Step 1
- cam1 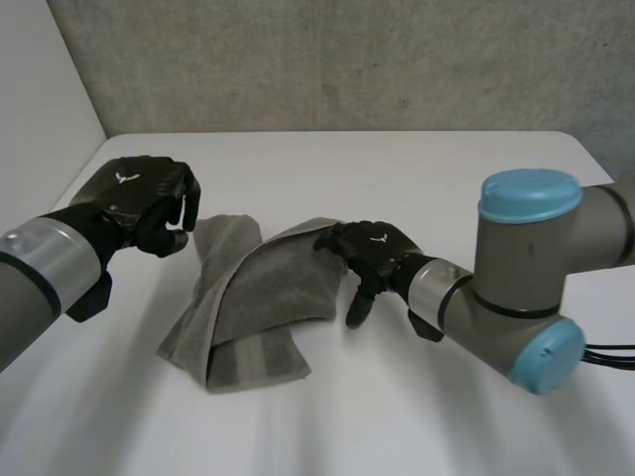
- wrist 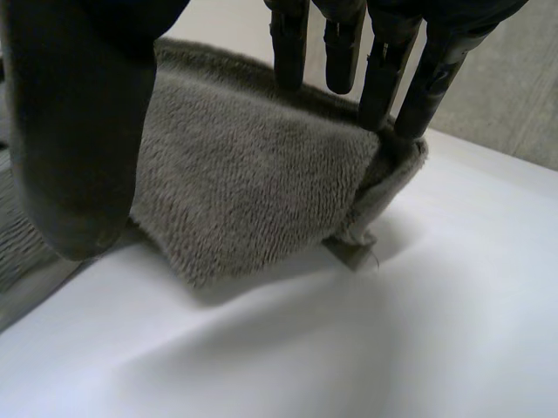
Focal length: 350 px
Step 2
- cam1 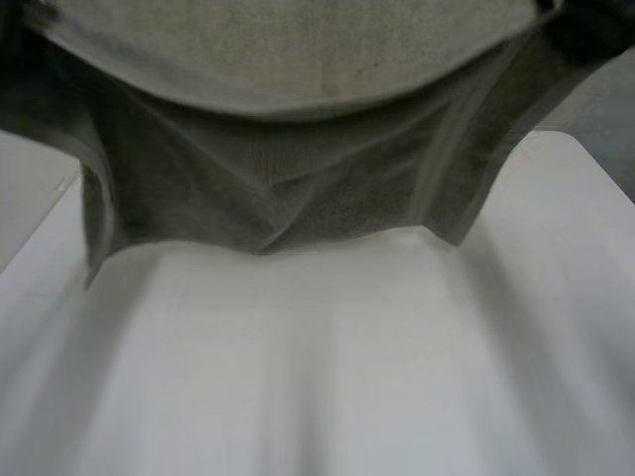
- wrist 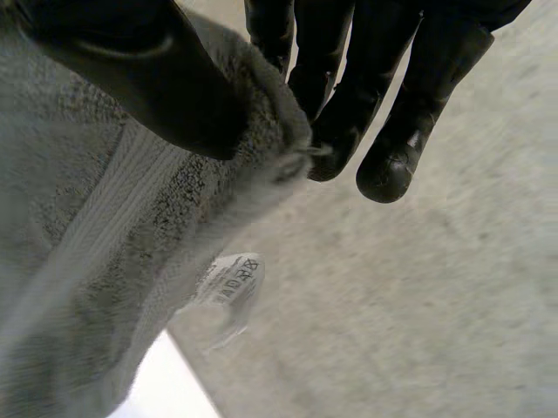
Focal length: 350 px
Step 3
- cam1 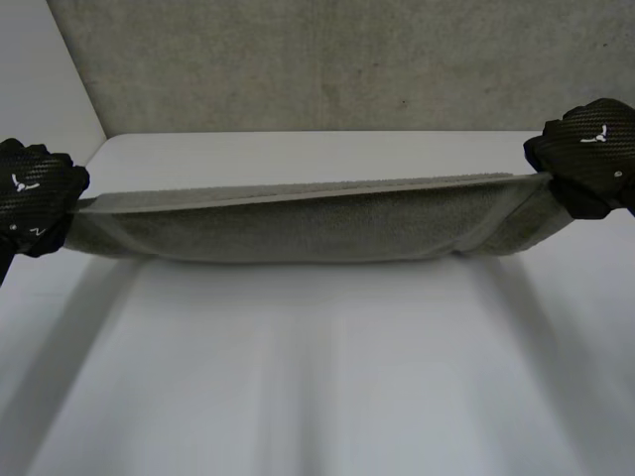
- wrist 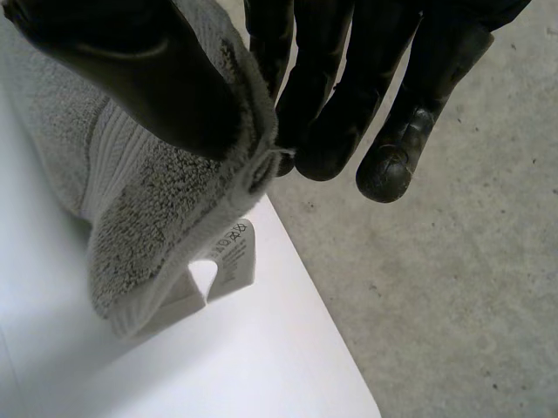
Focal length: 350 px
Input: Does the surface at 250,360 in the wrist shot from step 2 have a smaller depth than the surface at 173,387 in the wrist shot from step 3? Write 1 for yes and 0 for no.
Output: 0
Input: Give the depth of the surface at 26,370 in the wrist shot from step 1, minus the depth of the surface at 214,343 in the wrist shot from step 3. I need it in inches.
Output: -10.2 inches.
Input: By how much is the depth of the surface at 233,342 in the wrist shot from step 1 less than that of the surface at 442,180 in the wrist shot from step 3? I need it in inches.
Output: 17.4 inches.
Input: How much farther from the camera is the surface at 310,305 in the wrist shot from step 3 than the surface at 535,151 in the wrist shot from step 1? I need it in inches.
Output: 4.6 inches.
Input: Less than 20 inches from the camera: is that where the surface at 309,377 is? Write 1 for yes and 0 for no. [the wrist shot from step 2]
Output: 0
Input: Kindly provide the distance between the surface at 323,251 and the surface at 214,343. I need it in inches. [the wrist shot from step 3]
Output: Approximately 14.0 inches.
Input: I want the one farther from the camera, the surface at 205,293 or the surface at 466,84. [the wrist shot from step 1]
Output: The surface at 466,84.
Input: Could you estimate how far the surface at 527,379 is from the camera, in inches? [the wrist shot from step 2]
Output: Approximately 21.6 inches.
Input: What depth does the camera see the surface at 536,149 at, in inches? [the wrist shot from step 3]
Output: Approximately 21.5 inches.
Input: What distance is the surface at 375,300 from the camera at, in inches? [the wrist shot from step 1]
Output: Approximately 8.0 inches.
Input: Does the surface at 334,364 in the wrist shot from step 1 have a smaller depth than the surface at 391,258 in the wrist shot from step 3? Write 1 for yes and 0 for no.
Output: 1
